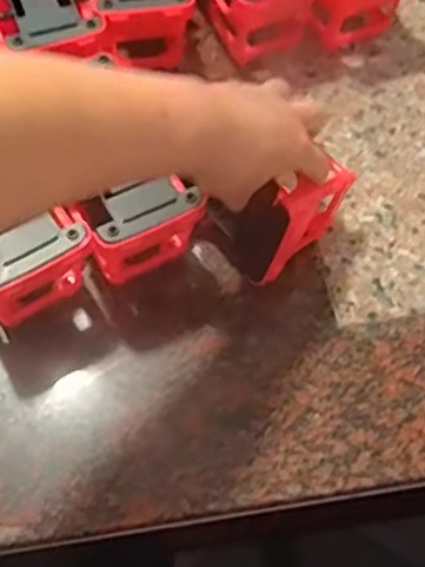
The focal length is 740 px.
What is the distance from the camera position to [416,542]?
1108mm

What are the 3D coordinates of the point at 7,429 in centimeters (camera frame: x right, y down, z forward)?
(-13.9, 9.9, 49.6)

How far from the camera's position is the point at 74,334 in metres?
0.540

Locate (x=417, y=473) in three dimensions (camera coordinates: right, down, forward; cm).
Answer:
(13.4, 12.5, 49.8)

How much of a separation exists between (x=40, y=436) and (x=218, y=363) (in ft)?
0.434

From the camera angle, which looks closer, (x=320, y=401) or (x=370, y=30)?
(x=320, y=401)

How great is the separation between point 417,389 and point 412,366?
0.018 metres

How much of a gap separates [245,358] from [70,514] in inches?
6.27

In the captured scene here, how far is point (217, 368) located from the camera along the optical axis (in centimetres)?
52.3

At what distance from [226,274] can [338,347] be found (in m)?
0.099

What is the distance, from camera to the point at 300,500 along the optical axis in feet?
1.587

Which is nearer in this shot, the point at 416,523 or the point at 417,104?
the point at 417,104

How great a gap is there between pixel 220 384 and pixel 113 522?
0.117 meters

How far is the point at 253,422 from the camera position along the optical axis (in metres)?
0.505

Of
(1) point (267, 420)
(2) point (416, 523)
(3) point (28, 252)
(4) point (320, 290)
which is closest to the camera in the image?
(3) point (28, 252)

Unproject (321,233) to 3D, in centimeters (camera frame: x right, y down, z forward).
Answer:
(8.4, -3.8, 57.9)

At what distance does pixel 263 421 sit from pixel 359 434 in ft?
0.213

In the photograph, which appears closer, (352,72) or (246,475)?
(246,475)

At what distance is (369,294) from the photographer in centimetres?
55.9

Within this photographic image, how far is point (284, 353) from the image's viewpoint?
0.533 meters

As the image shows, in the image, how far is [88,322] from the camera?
0.546 meters

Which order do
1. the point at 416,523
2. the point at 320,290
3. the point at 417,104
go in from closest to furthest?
the point at 320,290
the point at 417,104
the point at 416,523

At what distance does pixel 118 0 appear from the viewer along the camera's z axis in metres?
0.568
